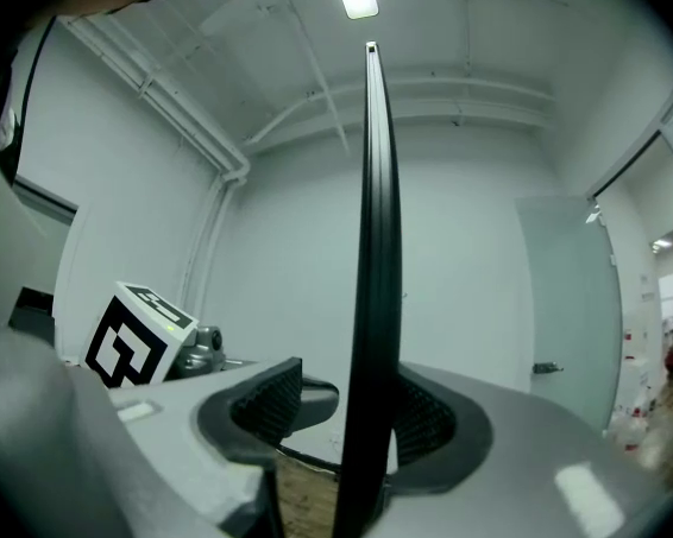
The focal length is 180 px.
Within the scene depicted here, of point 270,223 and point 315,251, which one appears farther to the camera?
point 270,223

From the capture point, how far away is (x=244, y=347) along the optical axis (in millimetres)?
1567

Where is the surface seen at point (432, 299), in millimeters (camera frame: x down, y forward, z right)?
(225, 1200, 696)

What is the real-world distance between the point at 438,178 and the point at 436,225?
1.668 ft

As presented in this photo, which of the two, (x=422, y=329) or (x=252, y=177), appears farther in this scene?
(x=252, y=177)

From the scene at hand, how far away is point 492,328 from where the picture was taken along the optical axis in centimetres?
99.0

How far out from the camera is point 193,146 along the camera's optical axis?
1.453 meters

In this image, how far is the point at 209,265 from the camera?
1.815 meters

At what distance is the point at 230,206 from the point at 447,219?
2481mm

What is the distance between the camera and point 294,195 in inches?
74.72

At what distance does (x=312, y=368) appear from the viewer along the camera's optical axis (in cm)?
132.3

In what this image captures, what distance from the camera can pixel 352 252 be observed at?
1483mm

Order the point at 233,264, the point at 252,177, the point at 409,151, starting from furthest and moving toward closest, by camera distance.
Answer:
the point at 252,177 > the point at 233,264 > the point at 409,151

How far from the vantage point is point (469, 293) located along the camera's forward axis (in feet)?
3.665

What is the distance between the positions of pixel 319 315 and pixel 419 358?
825mm

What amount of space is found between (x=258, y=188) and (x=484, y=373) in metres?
3.012

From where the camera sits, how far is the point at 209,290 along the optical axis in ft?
6.120

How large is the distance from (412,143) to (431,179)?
58.1cm

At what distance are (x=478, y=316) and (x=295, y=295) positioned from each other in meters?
1.457

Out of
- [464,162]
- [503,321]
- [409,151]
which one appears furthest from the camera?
[409,151]

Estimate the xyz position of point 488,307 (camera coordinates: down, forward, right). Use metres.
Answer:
(0.272, 1.042, 1.089)

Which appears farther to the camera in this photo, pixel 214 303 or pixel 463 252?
pixel 214 303

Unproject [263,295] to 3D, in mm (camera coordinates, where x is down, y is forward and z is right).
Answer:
(250, 1655, -704)
